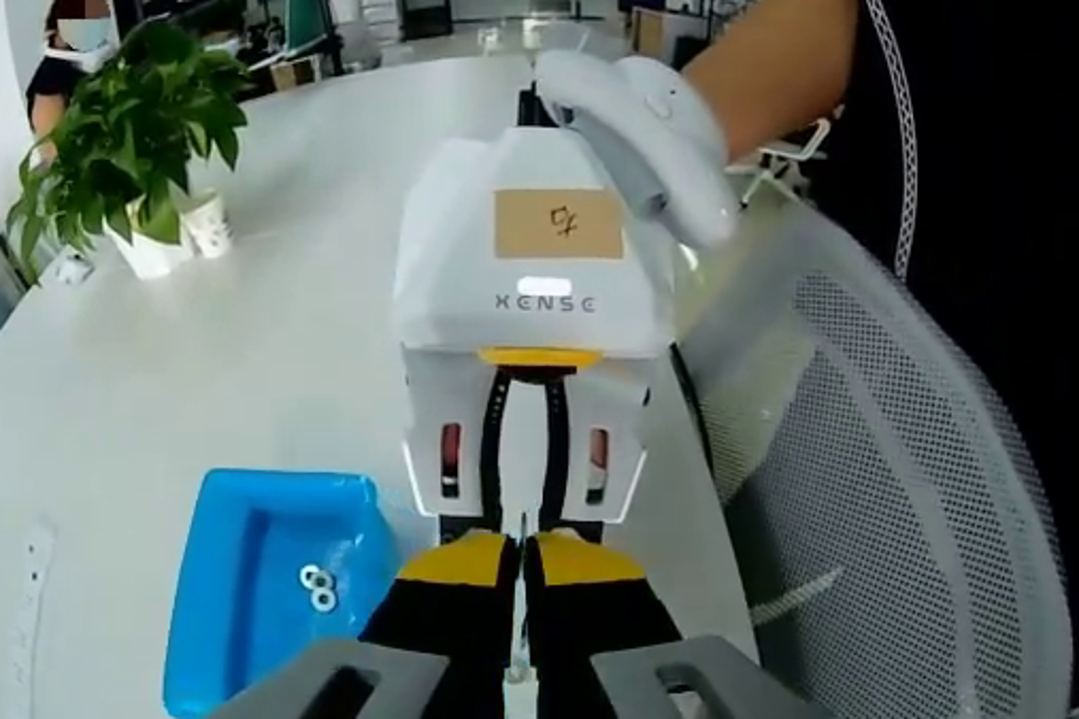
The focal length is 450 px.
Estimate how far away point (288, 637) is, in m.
0.198
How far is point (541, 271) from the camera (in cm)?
8.5
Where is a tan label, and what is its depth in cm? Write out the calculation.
Pixel: (539, 222)
Endpoints: (496, 224), (620, 224)
Size in pixels = 620 - 496 = 124 px
Actual size ≈ 2.5 cm
Depth = focal length * actual size / size in pixels = 450 * 2.5 / 124 = 9.1 cm
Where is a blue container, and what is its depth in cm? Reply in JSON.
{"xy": [245, 617], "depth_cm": 20.3}
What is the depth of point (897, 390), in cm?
18.8
